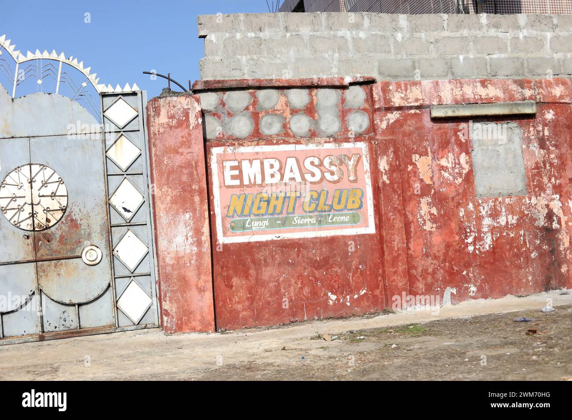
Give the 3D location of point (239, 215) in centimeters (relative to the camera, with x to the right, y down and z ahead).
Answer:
(-56, 7, 688)

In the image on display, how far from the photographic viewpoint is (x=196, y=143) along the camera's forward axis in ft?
21.9

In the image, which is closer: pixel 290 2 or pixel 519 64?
pixel 519 64

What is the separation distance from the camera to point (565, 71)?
7.93m

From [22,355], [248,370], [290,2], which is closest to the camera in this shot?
[248,370]

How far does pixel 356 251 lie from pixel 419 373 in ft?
9.45

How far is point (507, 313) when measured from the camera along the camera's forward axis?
6.44 m

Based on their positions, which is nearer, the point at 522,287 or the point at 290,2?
the point at 522,287

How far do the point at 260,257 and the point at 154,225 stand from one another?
1.32m

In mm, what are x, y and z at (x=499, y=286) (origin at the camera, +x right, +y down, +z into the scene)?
(2753, 986, 7375)

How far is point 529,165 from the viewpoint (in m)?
7.63

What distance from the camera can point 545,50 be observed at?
7.88 m

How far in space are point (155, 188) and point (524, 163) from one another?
481 centimetres

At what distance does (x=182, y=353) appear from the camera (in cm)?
570

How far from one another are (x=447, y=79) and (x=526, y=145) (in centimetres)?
140

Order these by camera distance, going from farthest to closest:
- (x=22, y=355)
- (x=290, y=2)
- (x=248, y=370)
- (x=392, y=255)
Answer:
(x=290, y=2) → (x=392, y=255) → (x=22, y=355) → (x=248, y=370)

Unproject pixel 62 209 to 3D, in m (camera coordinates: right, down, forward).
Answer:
(-2.63, -0.01, 6.71)

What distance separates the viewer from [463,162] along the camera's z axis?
7426 millimetres

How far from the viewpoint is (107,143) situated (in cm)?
684

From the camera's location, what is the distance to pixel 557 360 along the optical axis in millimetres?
4086

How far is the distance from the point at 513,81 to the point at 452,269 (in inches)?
106
